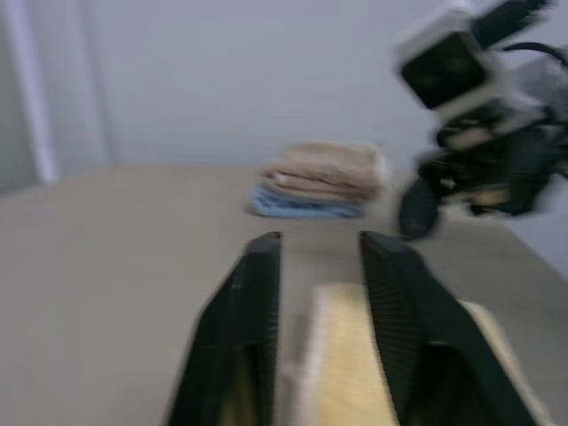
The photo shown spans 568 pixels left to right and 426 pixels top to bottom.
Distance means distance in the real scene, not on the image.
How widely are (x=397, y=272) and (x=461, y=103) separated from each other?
0.181 meters

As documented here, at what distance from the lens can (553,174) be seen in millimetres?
188

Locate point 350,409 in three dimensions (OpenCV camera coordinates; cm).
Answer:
(3.4, 10.3, 18.3)

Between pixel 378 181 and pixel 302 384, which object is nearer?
pixel 302 384

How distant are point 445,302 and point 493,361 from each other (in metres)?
0.013

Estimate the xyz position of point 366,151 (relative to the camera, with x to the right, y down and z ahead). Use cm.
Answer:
(10.3, -8.0, 44.0)

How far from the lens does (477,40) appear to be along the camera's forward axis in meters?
0.187

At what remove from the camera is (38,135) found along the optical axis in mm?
775

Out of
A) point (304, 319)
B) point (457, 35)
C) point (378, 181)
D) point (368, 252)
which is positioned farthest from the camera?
point (378, 181)

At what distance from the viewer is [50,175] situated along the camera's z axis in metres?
0.808

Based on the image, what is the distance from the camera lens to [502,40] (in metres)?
0.186

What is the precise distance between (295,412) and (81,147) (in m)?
0.893

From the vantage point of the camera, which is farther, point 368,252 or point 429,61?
point 429,61

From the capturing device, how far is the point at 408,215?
0.648ft

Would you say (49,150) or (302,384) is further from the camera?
(49,150)

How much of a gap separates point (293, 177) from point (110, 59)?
635 mm

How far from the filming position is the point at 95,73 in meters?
0.805

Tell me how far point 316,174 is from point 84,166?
2.367 ft

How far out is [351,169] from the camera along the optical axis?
40.7 cm

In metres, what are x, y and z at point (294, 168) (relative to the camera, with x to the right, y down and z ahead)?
(0.011, -0.056, 0.419)

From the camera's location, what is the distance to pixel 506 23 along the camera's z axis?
0.181 metres

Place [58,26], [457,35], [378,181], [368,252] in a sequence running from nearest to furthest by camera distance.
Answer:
1. [368,252]
2. [457,35]
3. [378,181]
4. [58,26]

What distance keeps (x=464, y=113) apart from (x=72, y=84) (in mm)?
887
